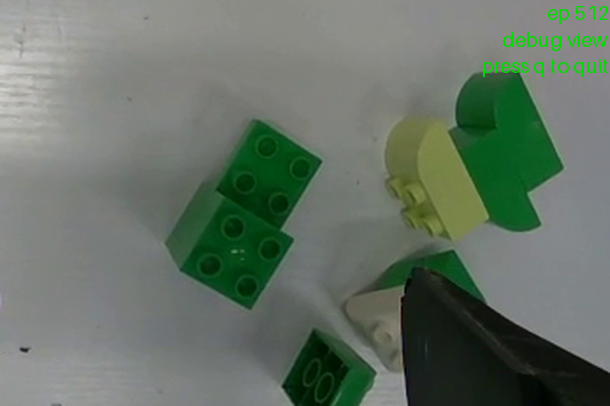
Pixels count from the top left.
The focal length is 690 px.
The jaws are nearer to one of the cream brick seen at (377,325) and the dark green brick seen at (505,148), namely the cream brick.
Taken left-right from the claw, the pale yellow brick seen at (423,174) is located ninety-four millimetres right.
